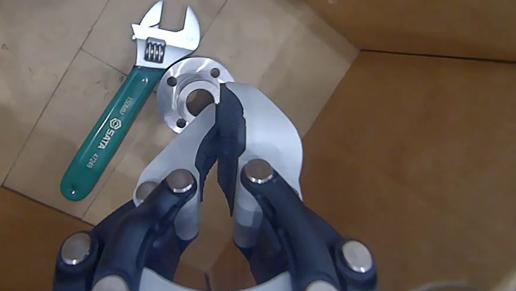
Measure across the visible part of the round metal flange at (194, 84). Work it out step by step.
Real size: about 5.2 cm
Edges: (160, 111), (220, 64)
Apparent size = sqrt((220 - 160)^2 + (111 - 64)^2) = 76 px
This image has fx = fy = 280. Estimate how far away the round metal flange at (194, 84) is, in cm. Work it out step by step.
Distance from the camera = focal length * real size / apparent size = 280 * 5.2 / 76 = 19.2 cm
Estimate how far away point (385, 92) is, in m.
0.17
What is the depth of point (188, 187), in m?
0.09
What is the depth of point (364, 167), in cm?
16.1
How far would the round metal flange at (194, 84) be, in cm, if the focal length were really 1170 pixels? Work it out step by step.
Distance from the camera = focal length * real size / apparent size = 1170 * 5.2 / 76 = 80.1 cm
